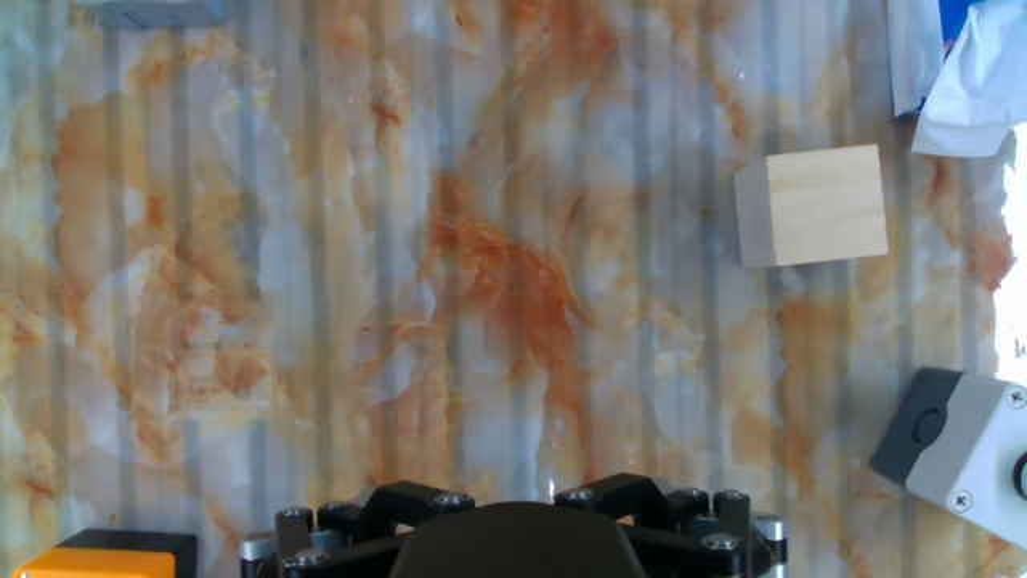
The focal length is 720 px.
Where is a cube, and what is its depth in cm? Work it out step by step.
Location: (807, 193)
Endpoints: (804, 153), (816, 260)
Span in the image = √((816 − 804)² + (260 − 153)²) = 108 px
Real span ≈ 5.8 cm
Distance from the camera = focal length × real span / span in the image = 720 × 5.8 / 108 = 38.7 cm
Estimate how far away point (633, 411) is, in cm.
44.9
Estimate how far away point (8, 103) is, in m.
0.440
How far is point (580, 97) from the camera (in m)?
0.445
